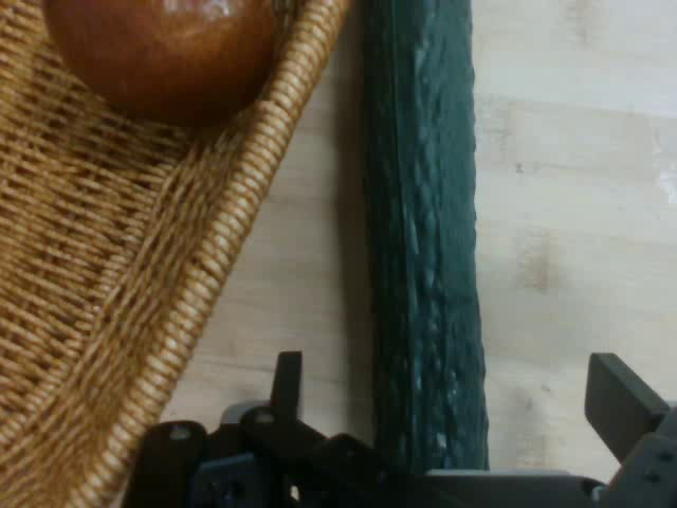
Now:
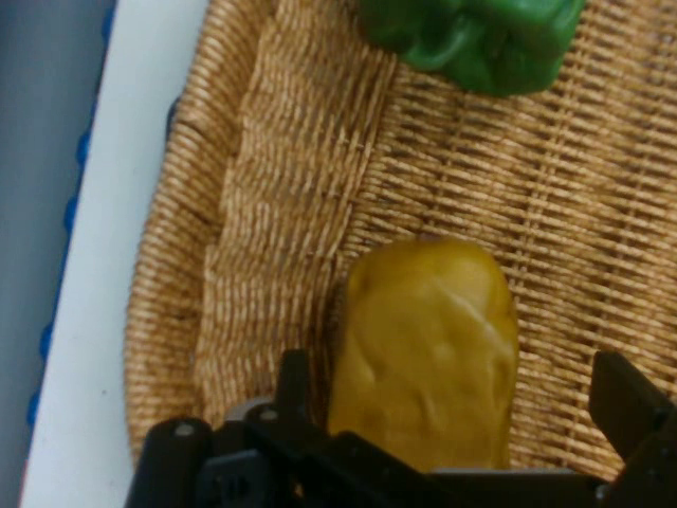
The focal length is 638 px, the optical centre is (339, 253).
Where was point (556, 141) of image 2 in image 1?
out of view
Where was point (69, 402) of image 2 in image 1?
out of view
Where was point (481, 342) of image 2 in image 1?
out of view
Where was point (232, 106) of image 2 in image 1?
out of view
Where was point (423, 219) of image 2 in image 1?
out of view
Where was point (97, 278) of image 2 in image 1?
out of view
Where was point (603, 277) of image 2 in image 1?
out of view
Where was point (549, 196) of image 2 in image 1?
out of view
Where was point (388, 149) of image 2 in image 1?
out of view
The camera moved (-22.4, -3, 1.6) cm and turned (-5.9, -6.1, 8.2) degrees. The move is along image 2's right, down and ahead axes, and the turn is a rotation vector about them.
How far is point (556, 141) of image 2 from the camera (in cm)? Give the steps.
Match in image 1: out of view, so can't triangulate
Depth ≈ 22.7 cm
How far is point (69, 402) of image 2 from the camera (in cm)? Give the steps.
Match in image 1: out of view, so can't triangulate
Depth ≈ 25.5 cm
